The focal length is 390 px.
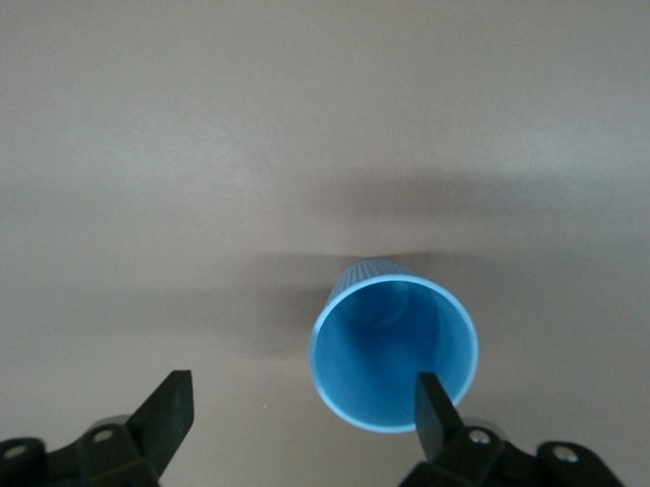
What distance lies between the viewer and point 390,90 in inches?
10.39

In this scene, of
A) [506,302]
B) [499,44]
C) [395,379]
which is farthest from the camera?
[506,302]

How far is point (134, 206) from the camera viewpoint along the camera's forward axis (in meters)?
0.278

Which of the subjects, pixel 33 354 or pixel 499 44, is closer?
pixel 499 44

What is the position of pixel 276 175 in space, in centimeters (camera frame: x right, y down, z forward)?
(-3.6, -5.1, 27.4)

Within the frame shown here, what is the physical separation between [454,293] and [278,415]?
16.5 centimetres

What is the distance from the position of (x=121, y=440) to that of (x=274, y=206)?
0.635 feet

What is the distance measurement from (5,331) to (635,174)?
474 mm

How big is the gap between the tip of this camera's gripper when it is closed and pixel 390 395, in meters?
0.066

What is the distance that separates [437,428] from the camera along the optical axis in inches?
4.71

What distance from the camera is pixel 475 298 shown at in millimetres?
291

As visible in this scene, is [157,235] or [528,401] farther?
[528,401]

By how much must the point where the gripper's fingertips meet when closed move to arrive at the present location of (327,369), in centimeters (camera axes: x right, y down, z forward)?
(1.0, -0.1, 3.4)

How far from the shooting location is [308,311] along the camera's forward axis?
293 millimetres

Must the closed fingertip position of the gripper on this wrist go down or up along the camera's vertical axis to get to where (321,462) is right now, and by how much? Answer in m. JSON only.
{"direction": "down", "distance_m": 0.111}

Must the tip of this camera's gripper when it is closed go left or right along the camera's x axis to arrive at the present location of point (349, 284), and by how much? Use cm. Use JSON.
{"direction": "right", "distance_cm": 2.0}

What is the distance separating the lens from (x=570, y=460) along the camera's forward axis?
9.4 centimetres

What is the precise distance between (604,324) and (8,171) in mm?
448

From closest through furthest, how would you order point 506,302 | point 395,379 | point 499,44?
point 395,379 → point 499,44 → point 506,302

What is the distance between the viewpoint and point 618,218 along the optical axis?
0.280 meters

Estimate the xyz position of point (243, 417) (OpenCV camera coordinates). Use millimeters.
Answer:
(-67, 134, 309)

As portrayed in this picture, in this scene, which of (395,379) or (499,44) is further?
(499,44)

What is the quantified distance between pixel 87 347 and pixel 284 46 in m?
0.264

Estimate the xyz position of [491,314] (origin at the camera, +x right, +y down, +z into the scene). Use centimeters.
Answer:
(12.2, 4.9, 29.3)

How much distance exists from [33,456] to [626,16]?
0.371m

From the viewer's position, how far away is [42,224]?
0.921 feet

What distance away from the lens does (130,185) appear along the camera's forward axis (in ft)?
0.904
